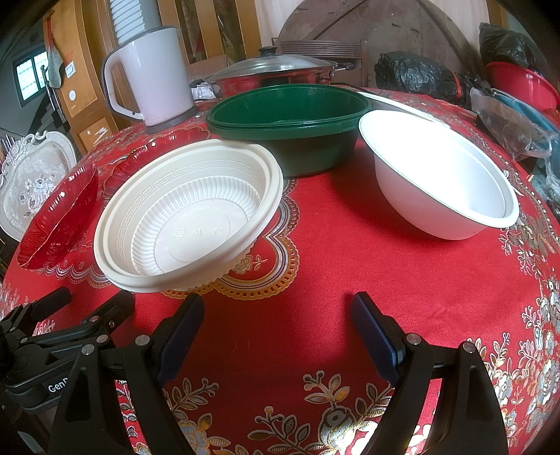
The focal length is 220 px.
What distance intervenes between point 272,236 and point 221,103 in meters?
0.179

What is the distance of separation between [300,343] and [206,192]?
0.491 feet

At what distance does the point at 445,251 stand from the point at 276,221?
0.144 metres

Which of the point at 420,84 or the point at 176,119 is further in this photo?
the point at 420,84

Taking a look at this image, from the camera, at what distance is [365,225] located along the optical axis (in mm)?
162

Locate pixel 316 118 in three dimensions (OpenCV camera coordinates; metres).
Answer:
(0.056, -0.172, 0.273)

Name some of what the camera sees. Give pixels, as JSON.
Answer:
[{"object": "round wooden tabletop", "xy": [378, 35]}, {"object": "small window", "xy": [30, 75]}]

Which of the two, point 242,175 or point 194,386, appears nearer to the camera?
point 194,386

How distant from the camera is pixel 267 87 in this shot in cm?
25.1

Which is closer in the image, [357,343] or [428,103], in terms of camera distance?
[357,343]

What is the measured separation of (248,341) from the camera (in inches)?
4.62

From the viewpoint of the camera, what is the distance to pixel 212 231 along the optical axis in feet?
0.540

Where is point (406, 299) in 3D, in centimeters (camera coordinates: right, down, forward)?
(8.4, 4.0, 11.9)

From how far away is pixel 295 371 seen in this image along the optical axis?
0.335ft

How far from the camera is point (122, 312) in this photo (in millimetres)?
105

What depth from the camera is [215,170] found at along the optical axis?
18.5cm

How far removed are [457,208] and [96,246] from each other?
8.86 inches

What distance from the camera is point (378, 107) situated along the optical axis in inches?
9.66
